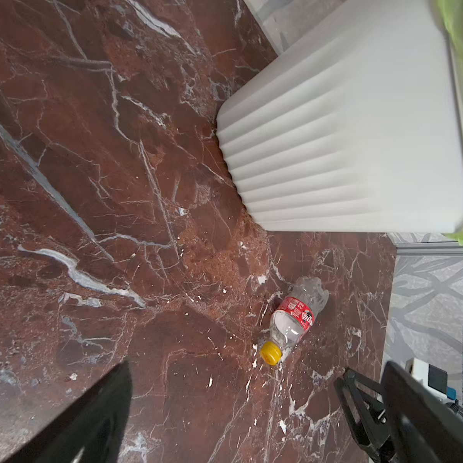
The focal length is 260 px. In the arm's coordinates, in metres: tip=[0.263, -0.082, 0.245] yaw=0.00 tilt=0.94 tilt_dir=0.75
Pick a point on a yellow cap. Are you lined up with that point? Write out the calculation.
Yellow cap: pixel (271, 352)
Spot straight below the gripper: (85, 307)
Gap right in the picture ≈ 0.228 m
Gap up in the picture ≈ -0.083 m
Picture right, in the arm's axes = (cos(yaw), sin(yaw)) = (cos(0.00), sin(0.00)) = (1.000, 0.000)
Picture up, in the arm's axes = (-sin(yaw), cos(yaw)) = (0.000, 1.000)
Move = gap right × picture right + gap up × picture up = 0.228 × (1.000, 0.000) + (-0.083) × (0.000, 1.000) = (0.228, -0.083) m
Goal = tip + move = (0.263, -0.082) + (0.228, -0.083) = (0.491, -0.165) m
Distance to move = √(0.228² + (-0.083)²) = 0.243 m
Lined up (within 0.02 m)? 0.243 ≥ 0.02, so no
